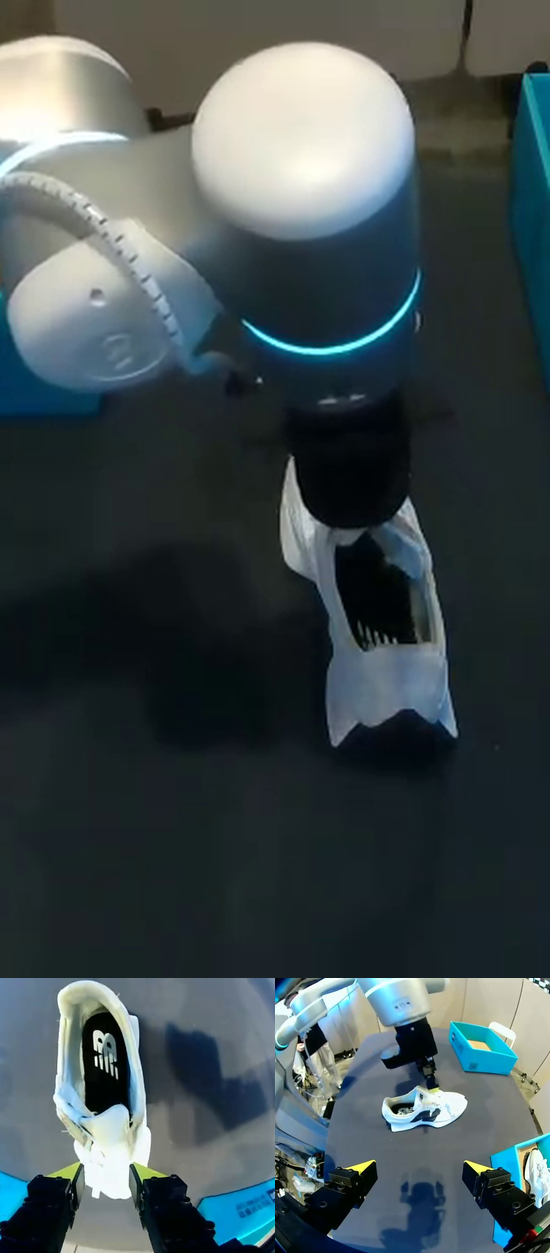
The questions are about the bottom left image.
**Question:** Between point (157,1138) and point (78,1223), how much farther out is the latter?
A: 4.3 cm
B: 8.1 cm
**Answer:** B: 8.1 cm

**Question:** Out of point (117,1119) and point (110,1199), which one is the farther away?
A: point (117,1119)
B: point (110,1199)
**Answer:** B: point (110,1199)

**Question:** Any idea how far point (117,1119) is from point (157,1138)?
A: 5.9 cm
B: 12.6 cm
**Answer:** B: 12.6 cm

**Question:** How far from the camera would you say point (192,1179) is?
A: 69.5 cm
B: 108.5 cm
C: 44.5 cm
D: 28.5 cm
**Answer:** D: 28.5 cm

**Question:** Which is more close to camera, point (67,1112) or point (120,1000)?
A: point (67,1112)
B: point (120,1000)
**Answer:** A: point (67,1112)

